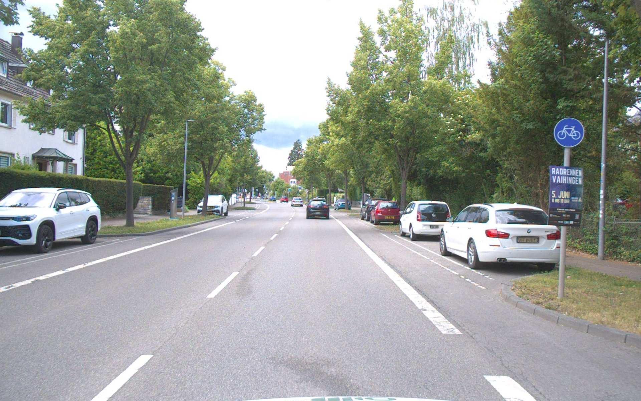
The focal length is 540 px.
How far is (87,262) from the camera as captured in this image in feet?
41.0

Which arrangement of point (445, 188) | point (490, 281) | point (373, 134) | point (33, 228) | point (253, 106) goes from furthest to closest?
1. point (253, 106)
2. point (445, 188)
3. point (373, 134)
4. point (33, 228)
5. point (490, 281)

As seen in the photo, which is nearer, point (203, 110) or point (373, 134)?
point (373, 134)

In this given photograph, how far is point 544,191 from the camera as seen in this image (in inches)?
740

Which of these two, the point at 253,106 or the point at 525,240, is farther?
the point at 253,106

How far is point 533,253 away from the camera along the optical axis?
37.3 ft

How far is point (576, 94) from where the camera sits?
17.4 metres

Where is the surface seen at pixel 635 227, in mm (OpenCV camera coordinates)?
(7739, 728, 13472)

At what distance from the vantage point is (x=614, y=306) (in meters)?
7.16

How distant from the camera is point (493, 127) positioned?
1912 centimetres

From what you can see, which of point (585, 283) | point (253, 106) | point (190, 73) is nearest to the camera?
point (585, 283)

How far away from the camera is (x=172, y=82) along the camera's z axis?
891 inches

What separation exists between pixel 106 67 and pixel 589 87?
54.7 ft

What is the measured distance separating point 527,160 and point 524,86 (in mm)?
5358

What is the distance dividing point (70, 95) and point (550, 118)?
57.7 ft

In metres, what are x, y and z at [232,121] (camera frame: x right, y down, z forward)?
(-6.38, -4.94, 36.82)

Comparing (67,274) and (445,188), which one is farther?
(445,188)

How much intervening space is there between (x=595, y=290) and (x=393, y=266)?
4.87 m

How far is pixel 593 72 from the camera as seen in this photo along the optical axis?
1542 cm

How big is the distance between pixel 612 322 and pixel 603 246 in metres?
8.46

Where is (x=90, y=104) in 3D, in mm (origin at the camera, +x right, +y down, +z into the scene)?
(-10393, -3905, 23849)

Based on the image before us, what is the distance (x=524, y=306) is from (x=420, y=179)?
85.2 ft

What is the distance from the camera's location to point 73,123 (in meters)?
19.8
